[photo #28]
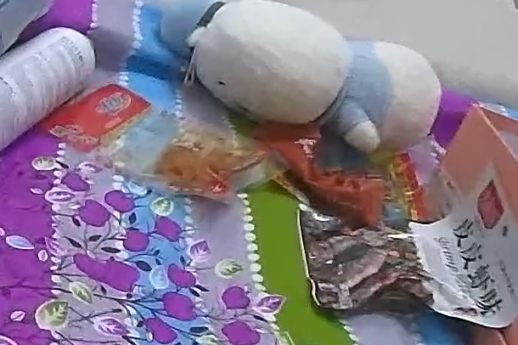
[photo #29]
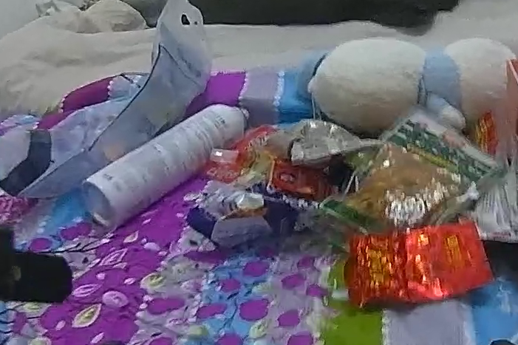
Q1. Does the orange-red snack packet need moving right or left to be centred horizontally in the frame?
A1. Left

